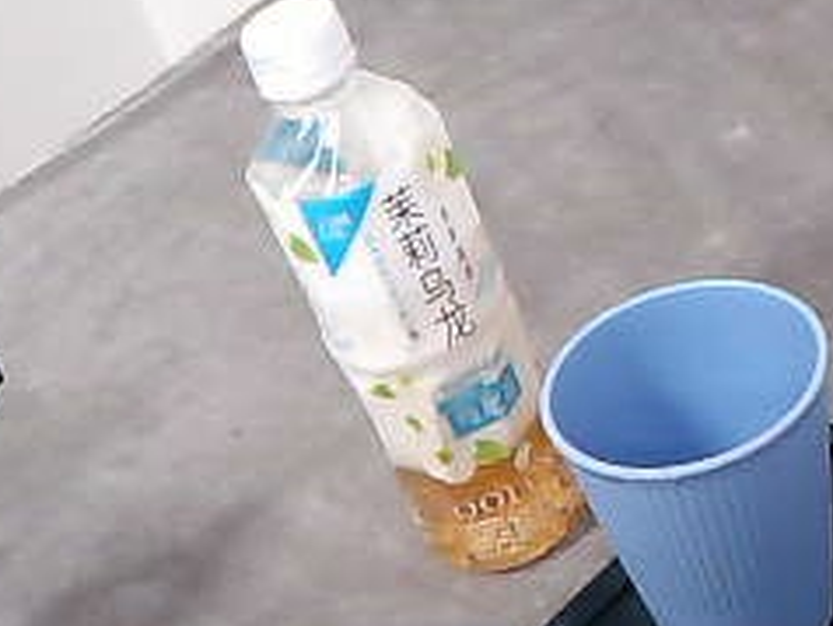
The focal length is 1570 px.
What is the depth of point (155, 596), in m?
0.619
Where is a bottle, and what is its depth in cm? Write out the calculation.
Position in the image: (362, 190)
Opposite edges: (320, 320), (488, 242)
Size in pixels = √((488 - 320)² + (320 - 242)²) = 185 px
Real size ≈ 5.8 cm
Distance = focal length × real size / size in pixels = 1570 × 5.8 / 185 = 49.2 cm
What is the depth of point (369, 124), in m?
0.456
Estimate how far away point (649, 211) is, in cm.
69.3
